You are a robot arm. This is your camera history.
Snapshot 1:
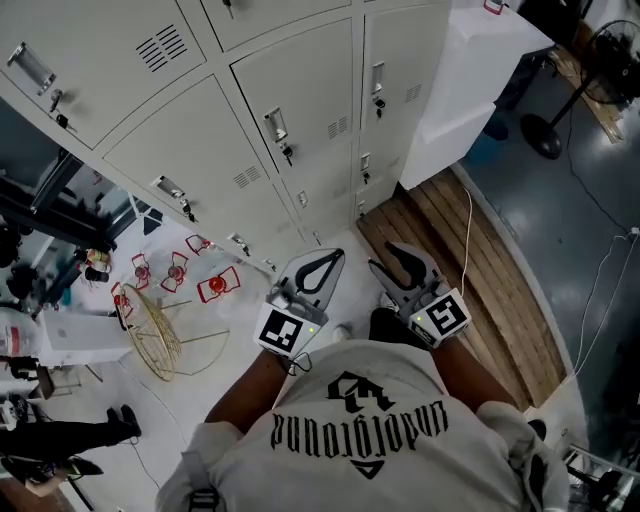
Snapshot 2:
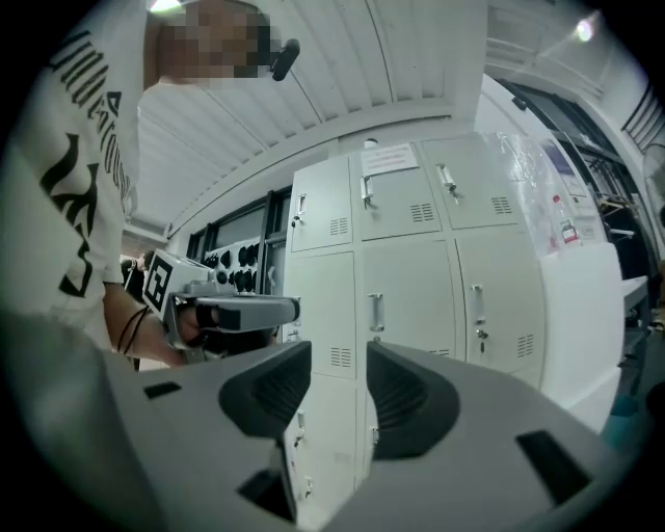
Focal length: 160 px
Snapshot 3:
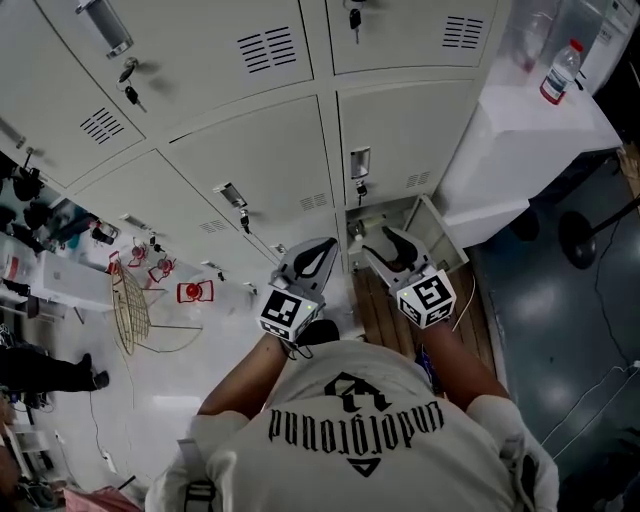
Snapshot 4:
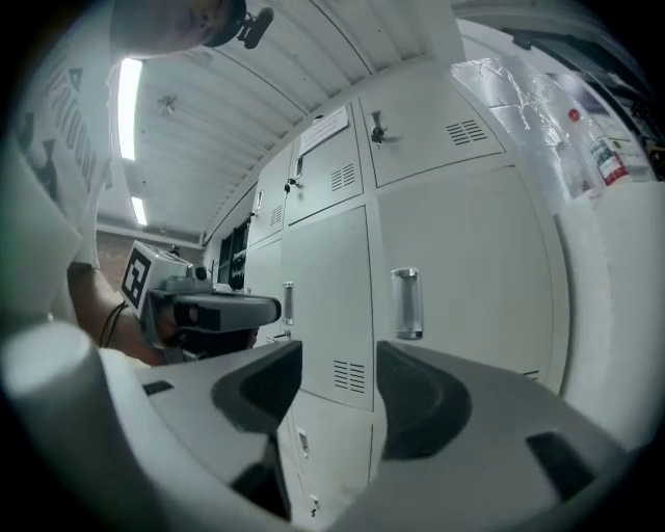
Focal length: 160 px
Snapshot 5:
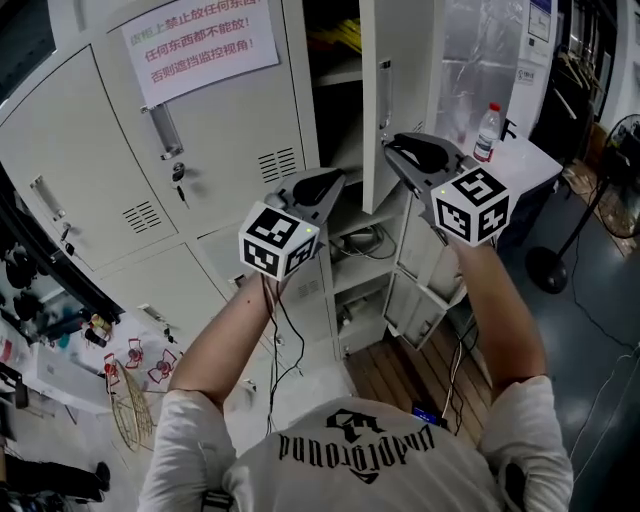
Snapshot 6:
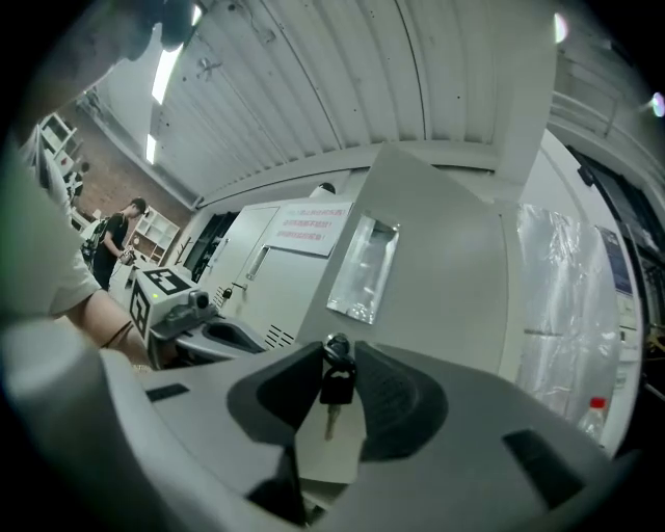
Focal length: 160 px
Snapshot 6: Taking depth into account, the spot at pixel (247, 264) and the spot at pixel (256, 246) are 6 cm apart.
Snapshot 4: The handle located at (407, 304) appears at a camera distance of 23 cm.
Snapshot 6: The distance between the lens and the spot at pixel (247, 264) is 41 cm.
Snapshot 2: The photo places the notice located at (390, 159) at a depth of 54 cm.
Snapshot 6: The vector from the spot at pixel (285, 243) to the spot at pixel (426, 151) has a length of 115 cm.
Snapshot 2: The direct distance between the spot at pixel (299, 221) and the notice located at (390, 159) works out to 45 cm.
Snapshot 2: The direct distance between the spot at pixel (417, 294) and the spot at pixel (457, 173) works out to 45 cm.
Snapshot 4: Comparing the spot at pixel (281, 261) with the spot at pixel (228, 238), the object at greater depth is the spot at pixel (228, 238).
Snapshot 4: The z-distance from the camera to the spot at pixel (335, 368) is 29 cm.
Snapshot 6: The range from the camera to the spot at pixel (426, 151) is 86 cm.
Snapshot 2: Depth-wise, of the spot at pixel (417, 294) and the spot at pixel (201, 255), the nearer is the spot at pixel (417, 294).
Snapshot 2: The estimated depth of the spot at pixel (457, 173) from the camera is 43 cm.
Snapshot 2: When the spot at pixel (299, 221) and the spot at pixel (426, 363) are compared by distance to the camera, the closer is the spot at pixel (426, 363).
